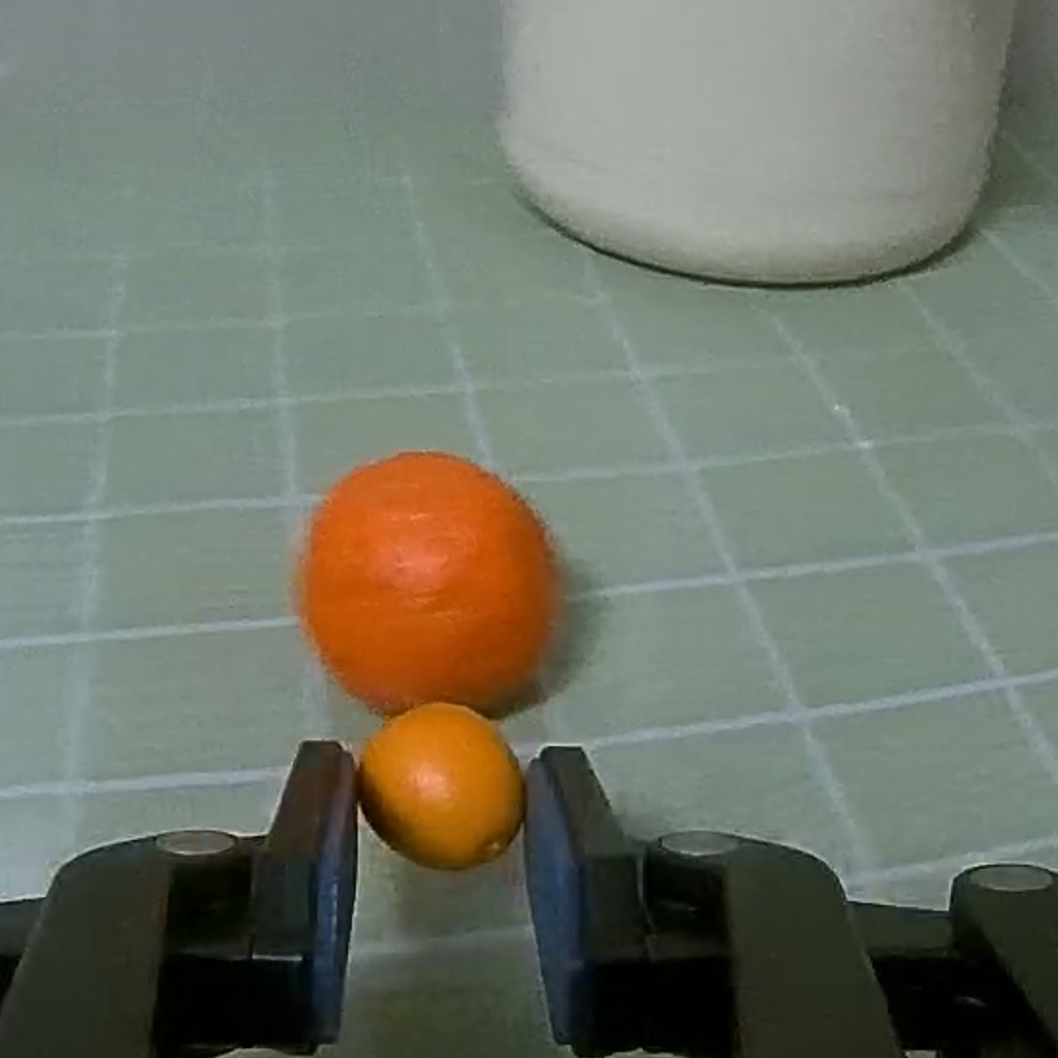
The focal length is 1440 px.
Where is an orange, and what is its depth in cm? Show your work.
Position in the image: (427, 588)
Edges: (295, 586), (556, 576)
Size in the image = sqrt((556 - 295)^2 + (586 - 576)^2) = 261 px
True size ≈ 3.9 cm
Distance = focal length * true size / size in the image = 1440 * 3.9 / 261 = 21.5 cm
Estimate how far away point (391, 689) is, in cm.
20.7
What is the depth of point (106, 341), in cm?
31.7
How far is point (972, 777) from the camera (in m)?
0.204
